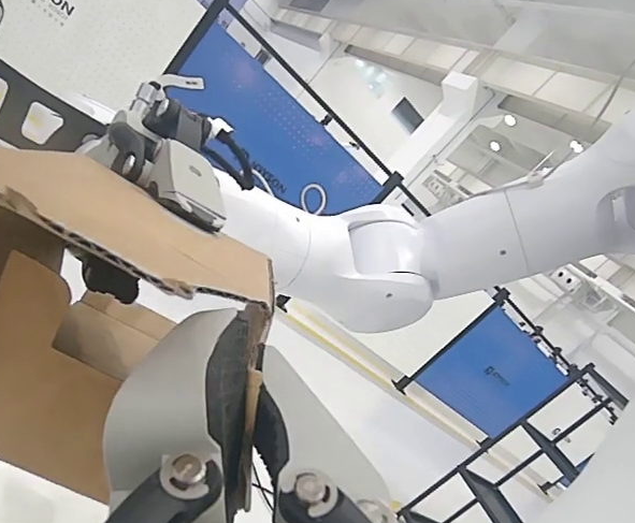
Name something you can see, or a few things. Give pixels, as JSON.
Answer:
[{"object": "carton", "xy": [23, 380]}]

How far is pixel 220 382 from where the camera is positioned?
0.349ft

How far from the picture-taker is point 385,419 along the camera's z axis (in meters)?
3.422

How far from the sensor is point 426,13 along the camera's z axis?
6.288 metres

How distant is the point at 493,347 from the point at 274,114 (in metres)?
2.685

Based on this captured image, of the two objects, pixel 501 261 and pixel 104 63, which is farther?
pixel 104 63

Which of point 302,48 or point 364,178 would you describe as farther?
point 302,48

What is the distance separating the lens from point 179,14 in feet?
8.766

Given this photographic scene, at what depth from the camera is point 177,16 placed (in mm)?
2673

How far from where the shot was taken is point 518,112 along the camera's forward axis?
587.8 centimetres

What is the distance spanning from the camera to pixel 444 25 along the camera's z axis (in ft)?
20.291

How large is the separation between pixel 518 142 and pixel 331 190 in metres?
3.317

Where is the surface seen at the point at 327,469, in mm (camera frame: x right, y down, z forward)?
(2, 37, 89)

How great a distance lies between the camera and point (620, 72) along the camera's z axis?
4986 millimetres

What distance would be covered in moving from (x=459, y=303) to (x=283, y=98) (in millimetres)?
2143

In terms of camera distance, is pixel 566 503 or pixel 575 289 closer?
pixel 566 503

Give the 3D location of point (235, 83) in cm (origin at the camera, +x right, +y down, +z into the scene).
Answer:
(-44.5, -95.3, 292.9)

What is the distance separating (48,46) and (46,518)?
9.073 ft
